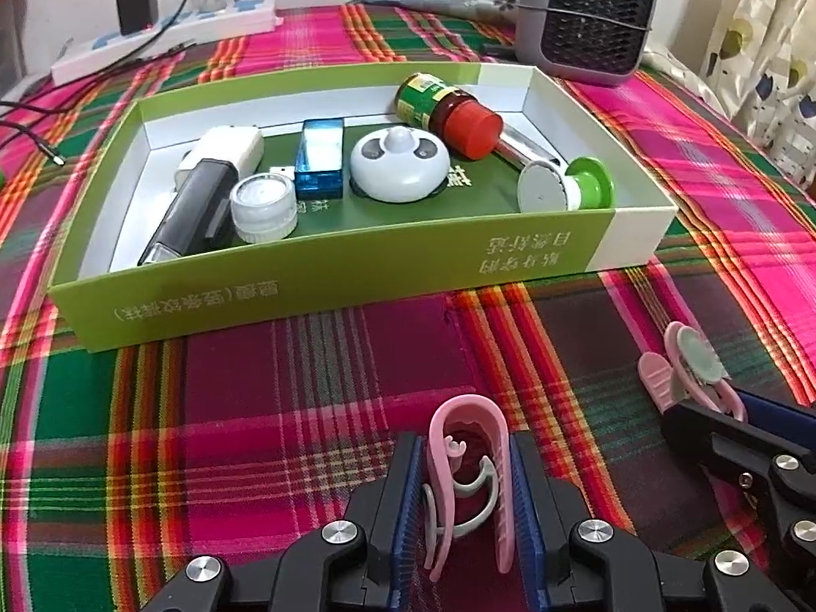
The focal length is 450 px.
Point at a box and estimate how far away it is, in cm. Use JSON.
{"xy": [350, 255], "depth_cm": 13.5}
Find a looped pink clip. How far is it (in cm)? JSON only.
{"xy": [667, 380], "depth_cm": 14.8}
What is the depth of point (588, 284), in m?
0.184
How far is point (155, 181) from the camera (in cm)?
18.5
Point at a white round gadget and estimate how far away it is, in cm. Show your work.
Position in the image: (395, 166)
Edge pixels: (349, 164), (450, 164)
Size in pixels = 450 − 349 = 101 px
Actual size ≈ 4.5 cm
Depth = focal length × actual size / size in pixels = 450 × 4.5 / 101 = 20.0 cm
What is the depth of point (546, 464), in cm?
13.4
